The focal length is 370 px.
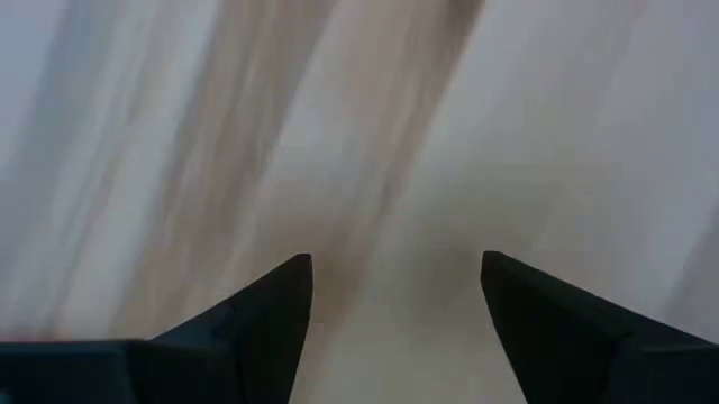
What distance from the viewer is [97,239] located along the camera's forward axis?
11.8cm

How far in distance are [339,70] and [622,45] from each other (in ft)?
0.297

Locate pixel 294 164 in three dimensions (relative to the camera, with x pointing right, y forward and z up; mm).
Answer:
(-22, 117, 13)

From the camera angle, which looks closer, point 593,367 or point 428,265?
point 593,367

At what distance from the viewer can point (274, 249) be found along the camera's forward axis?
0.117 m

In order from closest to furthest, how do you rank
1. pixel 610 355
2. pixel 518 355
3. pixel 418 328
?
pixel 610 355 < pixel 518 355 < pixel 418 328

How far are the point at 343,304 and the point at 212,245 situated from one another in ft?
0.151

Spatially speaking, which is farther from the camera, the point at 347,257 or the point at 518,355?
the point at 347,257

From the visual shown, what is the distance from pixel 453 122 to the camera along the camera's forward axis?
0.116m

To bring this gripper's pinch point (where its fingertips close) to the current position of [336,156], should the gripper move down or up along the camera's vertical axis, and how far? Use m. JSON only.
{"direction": "up", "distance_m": 0.035}

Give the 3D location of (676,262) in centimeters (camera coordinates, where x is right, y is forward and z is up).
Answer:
(10.0, 11.4, -1.8)

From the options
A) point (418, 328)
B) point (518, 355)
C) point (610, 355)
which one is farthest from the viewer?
point (418, 328)

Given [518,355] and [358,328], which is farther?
[358,328]

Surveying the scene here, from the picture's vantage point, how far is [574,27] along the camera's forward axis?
11.5 cm

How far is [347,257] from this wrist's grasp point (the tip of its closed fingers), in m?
0.017

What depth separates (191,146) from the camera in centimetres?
11.7

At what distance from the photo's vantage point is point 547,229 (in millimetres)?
115

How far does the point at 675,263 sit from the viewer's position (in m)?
0.114

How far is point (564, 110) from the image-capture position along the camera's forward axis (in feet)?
0.377

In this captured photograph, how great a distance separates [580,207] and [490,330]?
0.159 feet

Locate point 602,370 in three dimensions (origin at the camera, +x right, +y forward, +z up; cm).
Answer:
(4.0, 6.0, -2.8)

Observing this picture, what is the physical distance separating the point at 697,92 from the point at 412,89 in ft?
0.295

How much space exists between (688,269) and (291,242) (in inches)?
4.97

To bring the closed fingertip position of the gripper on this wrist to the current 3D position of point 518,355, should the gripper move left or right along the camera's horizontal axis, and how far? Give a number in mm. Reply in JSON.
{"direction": "right", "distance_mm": 27}

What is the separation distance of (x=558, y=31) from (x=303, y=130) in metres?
0.087

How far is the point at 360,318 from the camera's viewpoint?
116 mm

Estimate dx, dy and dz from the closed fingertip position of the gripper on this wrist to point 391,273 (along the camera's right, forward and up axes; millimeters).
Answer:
(-1, 6, -2)
